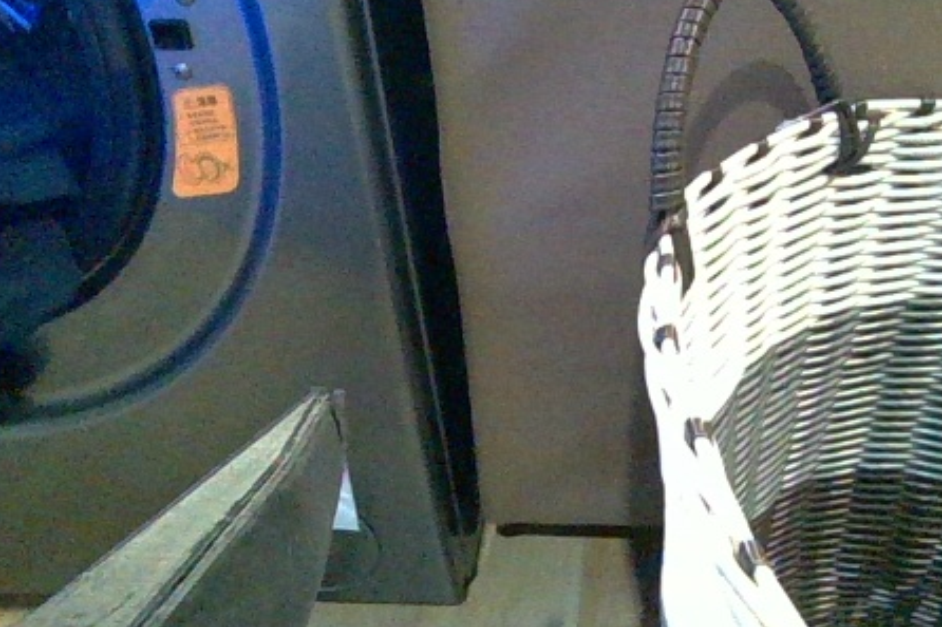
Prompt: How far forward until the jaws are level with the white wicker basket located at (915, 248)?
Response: About 12.2 in, forward only.

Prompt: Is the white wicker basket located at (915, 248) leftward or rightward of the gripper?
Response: Should be right.

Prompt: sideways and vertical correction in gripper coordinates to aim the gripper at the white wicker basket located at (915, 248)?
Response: Shift 6.4 in to the right and 6.8 in down.

